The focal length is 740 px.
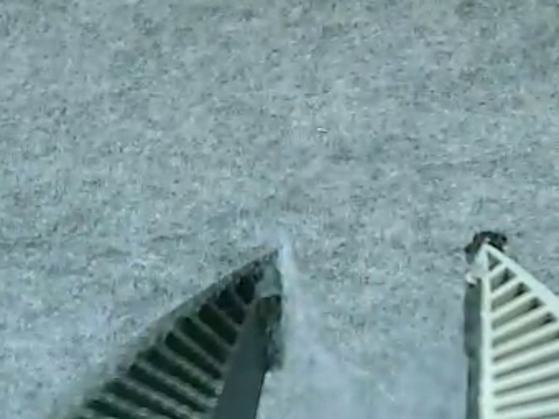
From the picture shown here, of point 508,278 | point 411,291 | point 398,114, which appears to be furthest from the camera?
point 398,114

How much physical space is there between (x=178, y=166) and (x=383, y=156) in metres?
0.063

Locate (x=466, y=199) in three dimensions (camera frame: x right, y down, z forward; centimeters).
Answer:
(5.3, -0.3, 20.9)

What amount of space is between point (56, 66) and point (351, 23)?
0.332 ft

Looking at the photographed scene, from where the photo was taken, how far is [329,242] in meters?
0.211

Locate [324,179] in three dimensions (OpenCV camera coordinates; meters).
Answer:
(0.013, -0.009, 0.219)

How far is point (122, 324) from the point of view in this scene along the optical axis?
213 millimetres

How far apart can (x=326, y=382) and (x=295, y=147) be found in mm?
70

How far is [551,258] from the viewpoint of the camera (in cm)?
19.8

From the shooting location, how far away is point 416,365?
19.4 cm

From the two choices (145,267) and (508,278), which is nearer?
(508,278)

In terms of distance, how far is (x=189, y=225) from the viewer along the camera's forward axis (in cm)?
22.1

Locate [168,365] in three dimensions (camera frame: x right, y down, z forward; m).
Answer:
(-0.016, 0.022, 0.107)

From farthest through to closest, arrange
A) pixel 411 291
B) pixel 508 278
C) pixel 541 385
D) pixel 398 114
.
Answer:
pixel 398 114 > pixel 411 291 > pixel 508 278 > pixel 541 385

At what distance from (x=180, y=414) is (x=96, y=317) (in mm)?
123

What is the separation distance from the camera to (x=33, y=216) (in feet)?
0.760

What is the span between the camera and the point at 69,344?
0.213 metres

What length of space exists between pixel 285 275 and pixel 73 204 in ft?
0.234

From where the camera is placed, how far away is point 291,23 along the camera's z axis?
0.244 metres

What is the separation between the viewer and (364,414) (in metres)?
0.191

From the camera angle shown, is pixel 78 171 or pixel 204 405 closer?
pixel 204 405
